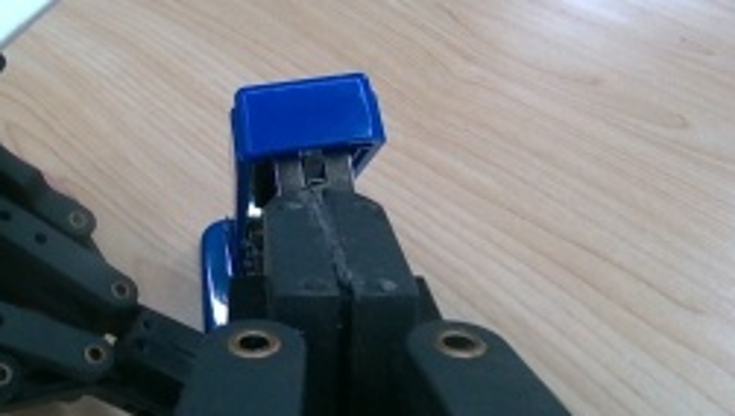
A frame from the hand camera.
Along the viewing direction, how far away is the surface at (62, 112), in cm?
approximately 27.9 cm

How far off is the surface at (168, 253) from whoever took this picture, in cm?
approximately 22.9 cm

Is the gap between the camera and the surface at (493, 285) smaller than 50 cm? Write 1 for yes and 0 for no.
1

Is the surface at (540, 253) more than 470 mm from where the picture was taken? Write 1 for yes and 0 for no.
0

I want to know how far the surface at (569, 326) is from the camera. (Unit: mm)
approximately 223 mm

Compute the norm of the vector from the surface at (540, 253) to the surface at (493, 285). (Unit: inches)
approximately 1.0 in

